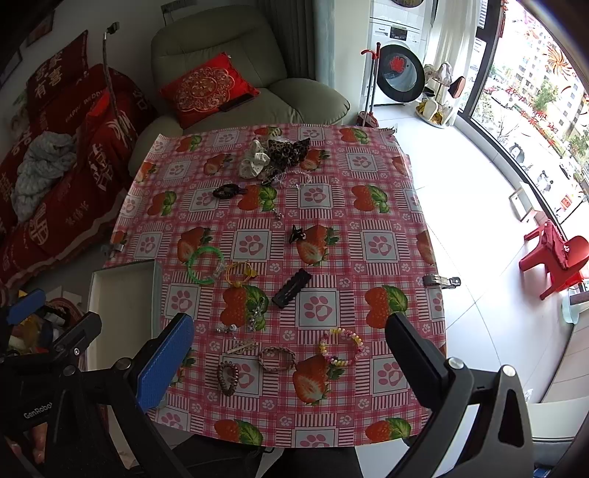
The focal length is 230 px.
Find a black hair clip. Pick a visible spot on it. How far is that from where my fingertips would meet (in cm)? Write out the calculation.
Where the fingertips would meet: at (290, 313), depth ≈ 12.9 cm
Black hair clip: at (292, 289), depth ≈ 39.3 cm
Ahead = object depth - fingertip depth = 39.3 - 12.9 = 26.4 cm
Right of the fingertips ≈ 0.5 cm
Down from the fingertips ≈ 3.1 cm
Straight-line distance = √(ahead² + right² + down²) = √(26.4² + 0.5² + 3.1²) = 26.6 cm
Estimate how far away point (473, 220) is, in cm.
112.2
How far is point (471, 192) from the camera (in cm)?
122.2
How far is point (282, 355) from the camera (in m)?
0.348
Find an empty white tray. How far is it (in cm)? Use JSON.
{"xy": [122, 294], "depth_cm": 39.9}
